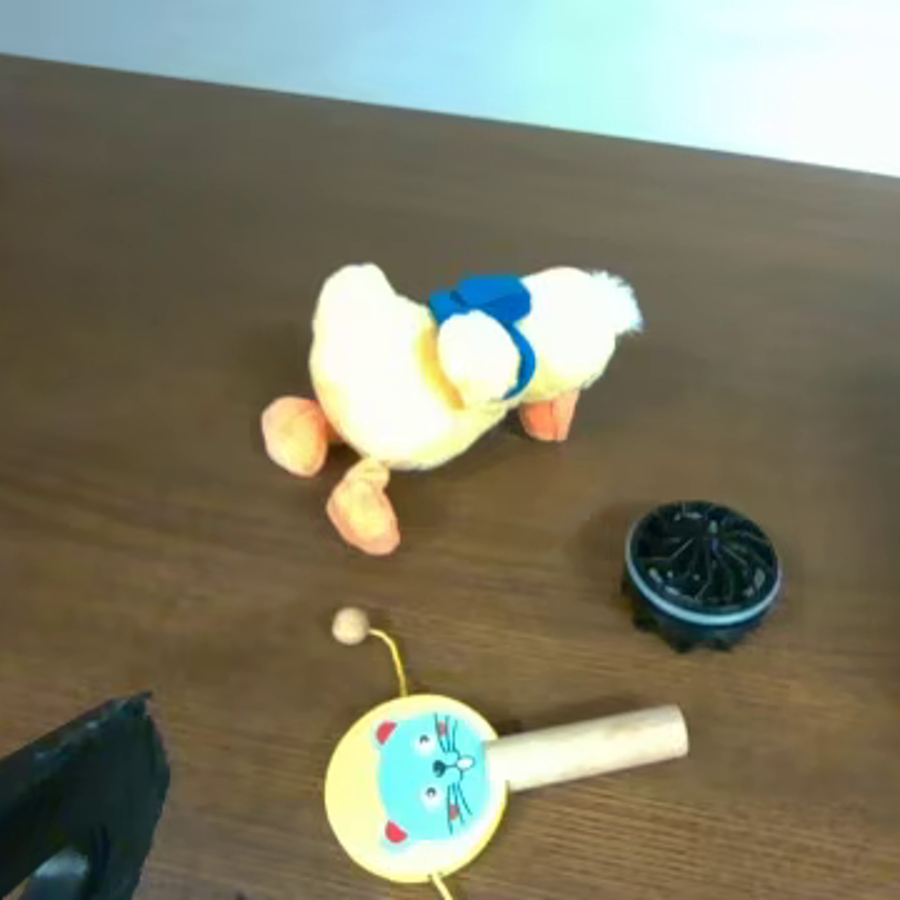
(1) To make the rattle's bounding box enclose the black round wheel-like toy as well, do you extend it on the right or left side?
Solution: right
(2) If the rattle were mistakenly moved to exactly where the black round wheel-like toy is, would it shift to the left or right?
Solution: right
